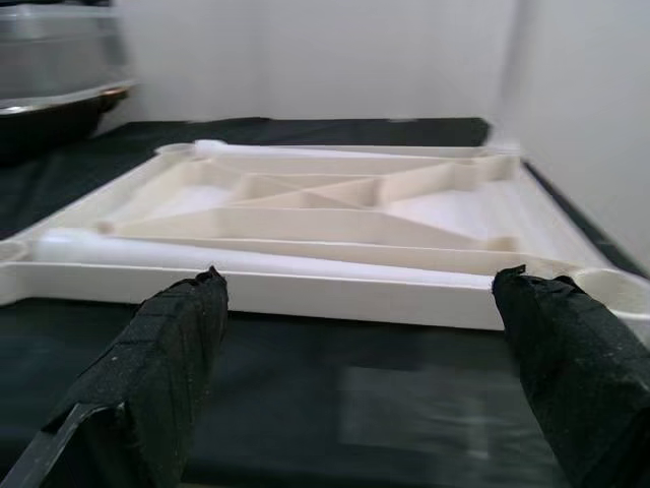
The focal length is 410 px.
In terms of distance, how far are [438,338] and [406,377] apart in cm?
4.2

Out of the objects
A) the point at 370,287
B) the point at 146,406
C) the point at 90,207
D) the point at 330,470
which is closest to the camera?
the point at 146,406

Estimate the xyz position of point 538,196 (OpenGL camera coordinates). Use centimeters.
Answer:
(21.6, 4.6, -42.0)

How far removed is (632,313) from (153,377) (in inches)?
10.95

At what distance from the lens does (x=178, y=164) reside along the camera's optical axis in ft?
1.88

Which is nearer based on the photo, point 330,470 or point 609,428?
point 609,428

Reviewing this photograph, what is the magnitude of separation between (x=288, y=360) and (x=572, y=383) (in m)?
0.21

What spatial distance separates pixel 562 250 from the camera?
0.32 metres

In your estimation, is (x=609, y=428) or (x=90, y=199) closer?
(x=609, y=428)

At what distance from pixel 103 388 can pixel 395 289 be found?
0.755 ft

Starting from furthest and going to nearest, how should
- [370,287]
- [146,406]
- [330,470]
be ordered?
1. [370,287]
2. [330,470]
3. [146,406]

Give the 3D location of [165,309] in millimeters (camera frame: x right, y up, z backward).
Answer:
(-32, -13, -81)

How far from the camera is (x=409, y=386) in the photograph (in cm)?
24.4

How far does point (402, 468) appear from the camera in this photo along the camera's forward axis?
0.663 ft

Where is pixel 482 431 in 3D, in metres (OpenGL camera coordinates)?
(0.082, -0.101, -0.217)

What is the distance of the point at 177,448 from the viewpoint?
7.4 cm

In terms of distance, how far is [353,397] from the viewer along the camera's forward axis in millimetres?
239

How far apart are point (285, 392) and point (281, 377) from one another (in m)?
0.01

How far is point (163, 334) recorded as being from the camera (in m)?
0.07

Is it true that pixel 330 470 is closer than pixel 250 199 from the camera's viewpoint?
Yes

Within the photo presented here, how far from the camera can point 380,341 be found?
0.909ft

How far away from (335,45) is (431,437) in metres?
0.84

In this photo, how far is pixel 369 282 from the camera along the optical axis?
0.913ft
